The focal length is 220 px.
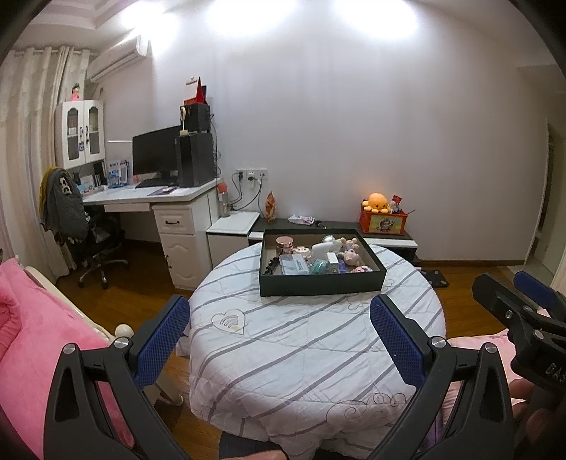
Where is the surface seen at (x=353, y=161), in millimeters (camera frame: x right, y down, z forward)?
(566, -532, 1497)

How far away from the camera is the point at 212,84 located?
1.381 m

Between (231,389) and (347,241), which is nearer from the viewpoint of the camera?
(231,389)

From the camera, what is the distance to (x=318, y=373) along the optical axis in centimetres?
27.4

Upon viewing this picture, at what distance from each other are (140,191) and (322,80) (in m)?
1.590

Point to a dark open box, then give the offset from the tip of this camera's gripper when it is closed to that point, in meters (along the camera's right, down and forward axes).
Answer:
[320, 284], offset (0.088, 0.072, 0.306)

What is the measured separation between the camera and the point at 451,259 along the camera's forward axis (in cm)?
165.3

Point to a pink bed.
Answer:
(31, 333)

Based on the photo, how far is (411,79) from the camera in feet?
3.739

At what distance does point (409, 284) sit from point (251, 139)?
145.8cm

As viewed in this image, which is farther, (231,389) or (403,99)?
(403,99)

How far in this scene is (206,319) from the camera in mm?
377

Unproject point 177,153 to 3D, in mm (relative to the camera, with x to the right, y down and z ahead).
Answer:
(-674, -534, 1287)

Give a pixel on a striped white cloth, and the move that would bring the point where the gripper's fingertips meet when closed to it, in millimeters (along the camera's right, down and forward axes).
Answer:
[311,339], offset (57, 148, 207)

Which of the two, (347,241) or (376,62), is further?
(376,62)

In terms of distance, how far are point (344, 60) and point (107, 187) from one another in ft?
8.185

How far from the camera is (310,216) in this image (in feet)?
5.600

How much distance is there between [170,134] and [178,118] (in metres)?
0.228

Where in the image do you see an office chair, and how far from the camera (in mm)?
[91, 241], 1312 mm

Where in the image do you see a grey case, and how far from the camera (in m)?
(295, 264), 0.503 m

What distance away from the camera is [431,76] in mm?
1080

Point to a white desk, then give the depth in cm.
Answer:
[156,197], 121.9 cm

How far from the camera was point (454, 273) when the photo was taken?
61.37 inches
